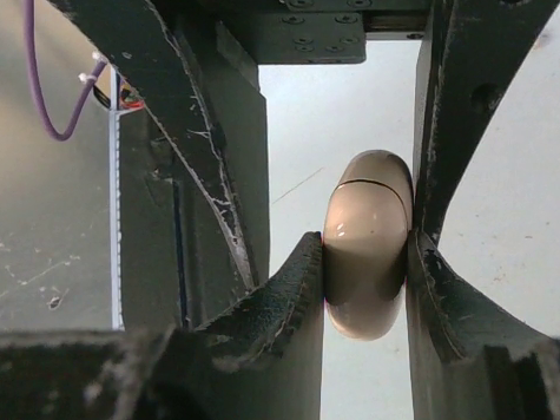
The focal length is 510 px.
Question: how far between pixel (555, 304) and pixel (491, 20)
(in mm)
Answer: 308 mm

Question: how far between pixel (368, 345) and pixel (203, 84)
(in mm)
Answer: 301 mm

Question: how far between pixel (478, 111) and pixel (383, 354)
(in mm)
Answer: 292 mm

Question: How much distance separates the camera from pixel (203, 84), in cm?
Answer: 12.5 cm

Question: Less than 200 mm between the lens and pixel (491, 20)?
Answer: yep

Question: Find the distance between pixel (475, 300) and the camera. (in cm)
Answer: 9.0 cm

